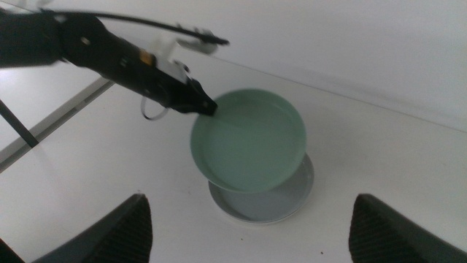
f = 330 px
[INFO] distance camera to the green bowl seen at (252,139): 51.3cm.
[INFO] hand lateral shift for the green bowl seen at (252,139): Right 2.3cm.
[INFO] the grey bowl seen at (257,207) along-axis offset from the fingertips: 37.2cm.
[INFO] lateral move to align with the grey bowl seen at (257,207): Right 3.4cm.
